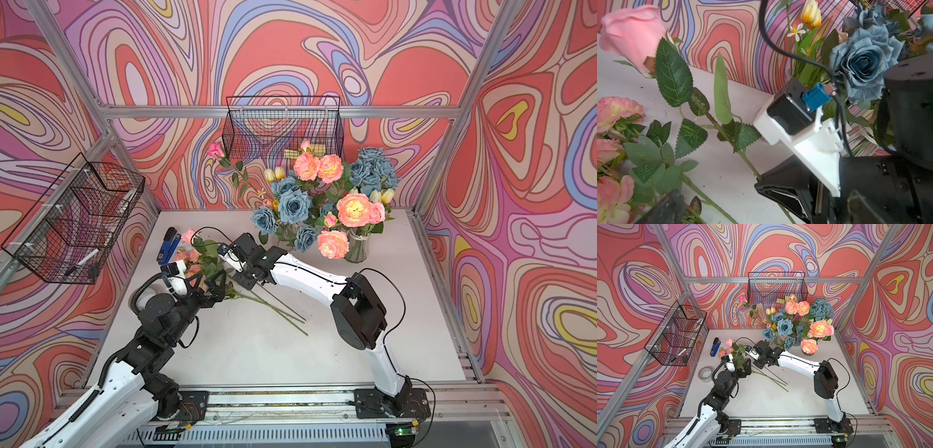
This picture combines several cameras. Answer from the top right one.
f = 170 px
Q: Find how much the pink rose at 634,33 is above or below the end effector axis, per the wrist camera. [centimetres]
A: I'd say 7.5 cm up.
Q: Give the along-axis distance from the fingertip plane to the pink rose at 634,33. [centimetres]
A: Estimated 8.9 cm.
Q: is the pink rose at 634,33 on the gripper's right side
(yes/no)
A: no
